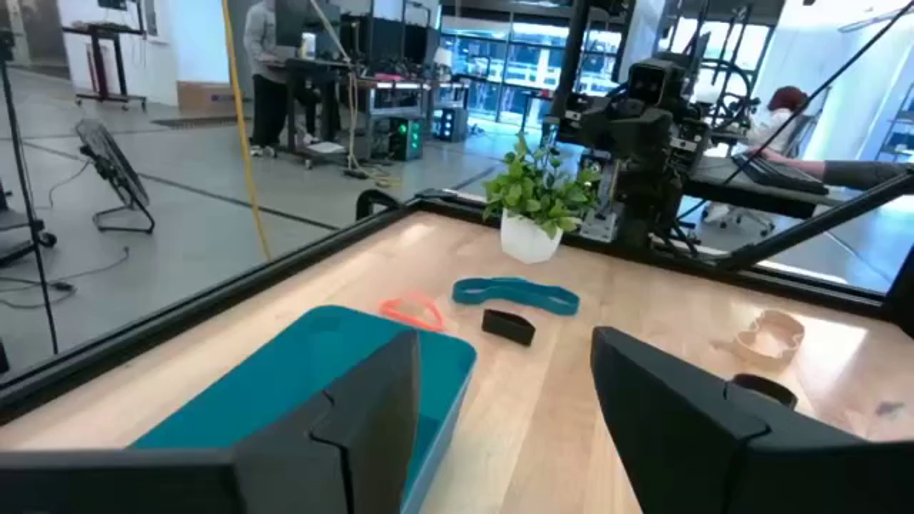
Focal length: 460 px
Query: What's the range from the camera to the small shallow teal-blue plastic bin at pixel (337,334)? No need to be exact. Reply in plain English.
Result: In camera coordinates, the small shallow teal-blue plastic bin has a depth of 34 centimeters.
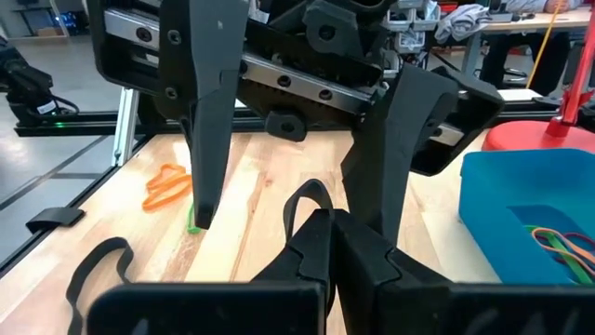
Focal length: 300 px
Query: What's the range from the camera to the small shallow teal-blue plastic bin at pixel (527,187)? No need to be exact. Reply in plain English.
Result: In camera coordinates, the small shallow teal-blue plastic bin has a depth of 33 centimeters.
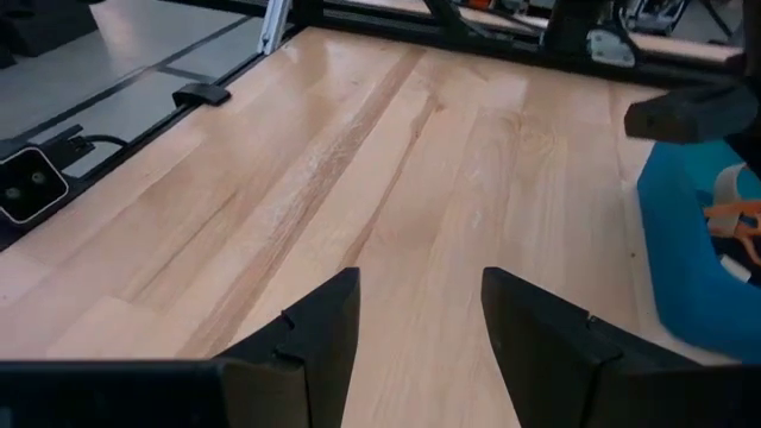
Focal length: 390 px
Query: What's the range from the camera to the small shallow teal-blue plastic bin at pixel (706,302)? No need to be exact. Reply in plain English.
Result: In camera coordinates, the small shallow teal-blue plastic bin has a depth of 21 centimeters.
